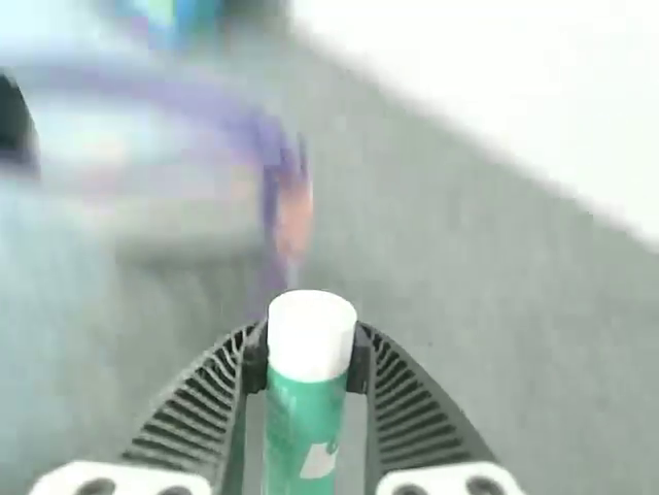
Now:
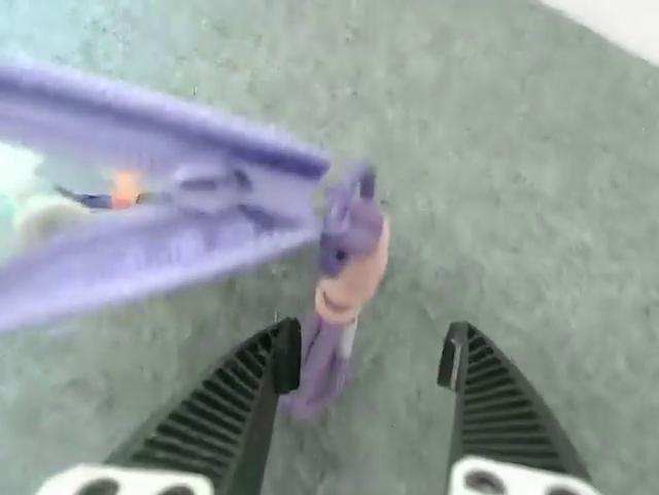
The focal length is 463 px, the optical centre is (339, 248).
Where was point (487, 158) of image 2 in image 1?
[395, 201]
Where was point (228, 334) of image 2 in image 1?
[212, 308]
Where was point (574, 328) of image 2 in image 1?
[451, 306]
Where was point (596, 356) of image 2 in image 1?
[466, 323]
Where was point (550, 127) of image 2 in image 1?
[438, 183]
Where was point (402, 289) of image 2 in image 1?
[335, 281]
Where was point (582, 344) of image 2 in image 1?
[456, 316]
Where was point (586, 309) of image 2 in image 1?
[459, 295]
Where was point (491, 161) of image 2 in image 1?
[398, 203]
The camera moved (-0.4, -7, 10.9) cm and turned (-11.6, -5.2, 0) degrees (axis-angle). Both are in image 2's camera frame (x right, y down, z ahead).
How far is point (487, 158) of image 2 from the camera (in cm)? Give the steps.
Match in image 1: (395, 201)
Lens distortion: small
Without the rotation = (395, 201) rotated by (11.6, 5.2, 0) degrees = (442, 101)
Shift in y = 101 - 158 = -57 px
Pixels from centre = 101 - 248 = -147 px
Depth = (focal length × move down - pixels from centre × move ahead) / shift = (463 × (-7) - (-147) × 10.9) / (-57) = (-3241 - (-1602.3)) / (-57) = -1638.7 / (-57) = 28.7 cm
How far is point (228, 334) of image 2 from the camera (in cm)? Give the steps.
Match in image 1: (212, 308)
Lens distortion: small
Without the rotation = (212, 308) rotated by (11.6, 5.2, 0) degrees = (257, 214)
Shift in y = 214 - 334 = -120 px
Pixels from centre = 214 - 248 = -34 px
Depth = (focal length × move down - pixels from centre × move ahead) / shift = (463 × (-7) - (-34) × 10.9) / (-120) = (-3241 - (-370.6)) / (-120) = -2870.4 / (-120) = 23.9 cm
